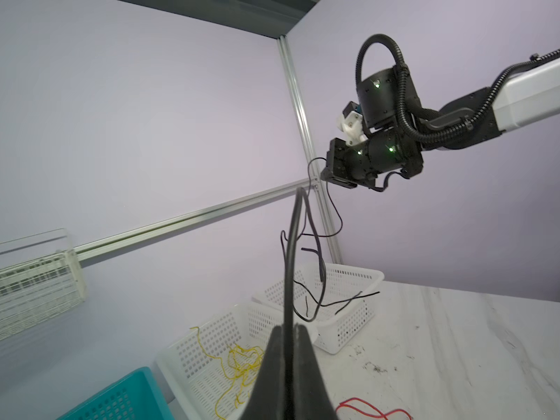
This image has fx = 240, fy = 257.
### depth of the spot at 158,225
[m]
Roughly 0.616 metres.

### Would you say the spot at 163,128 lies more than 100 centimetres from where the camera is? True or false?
False

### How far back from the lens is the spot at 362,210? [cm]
89.6 centimetres.

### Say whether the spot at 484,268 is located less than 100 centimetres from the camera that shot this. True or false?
True

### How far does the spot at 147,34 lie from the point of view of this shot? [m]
Around 0.654 metres.

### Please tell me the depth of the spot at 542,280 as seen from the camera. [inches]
22.1 inches.

